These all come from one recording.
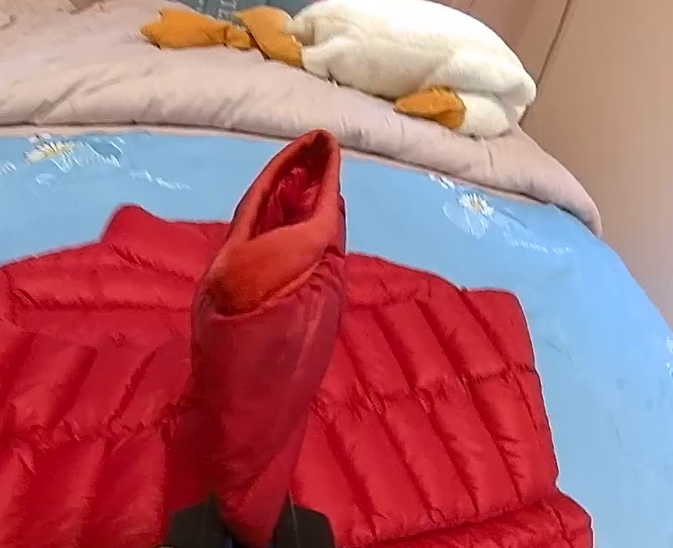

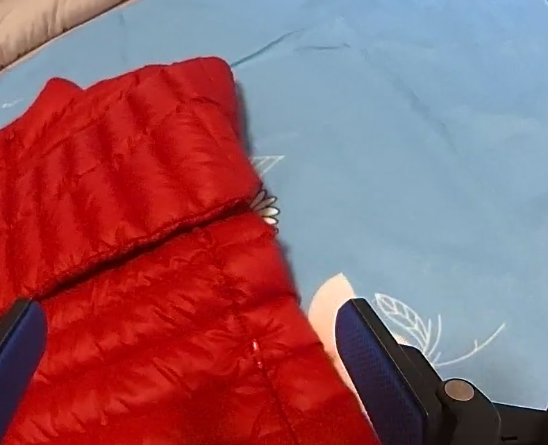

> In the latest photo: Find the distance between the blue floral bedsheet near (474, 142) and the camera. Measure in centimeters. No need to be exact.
27 centimeters.
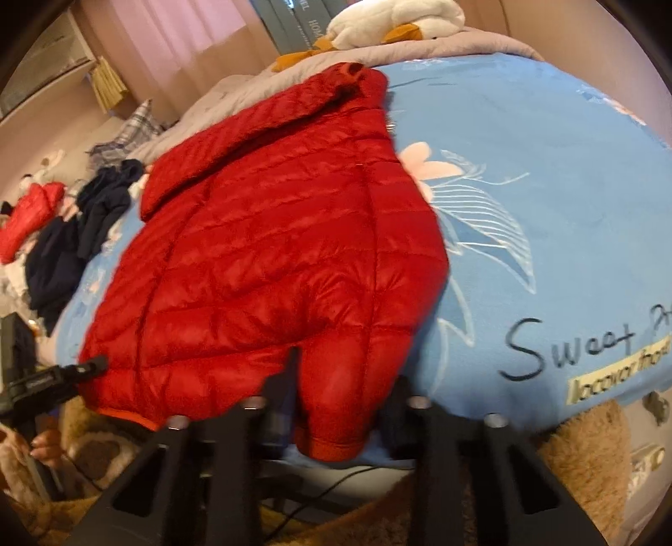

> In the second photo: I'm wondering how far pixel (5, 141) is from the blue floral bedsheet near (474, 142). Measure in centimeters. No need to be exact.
44 centimeters.
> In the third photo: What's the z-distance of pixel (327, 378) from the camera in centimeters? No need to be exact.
9 centimeters.
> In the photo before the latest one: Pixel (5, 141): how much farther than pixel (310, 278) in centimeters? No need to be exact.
14 centimeters.
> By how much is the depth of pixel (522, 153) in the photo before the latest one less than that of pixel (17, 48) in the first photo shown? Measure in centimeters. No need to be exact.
34 centimeters.
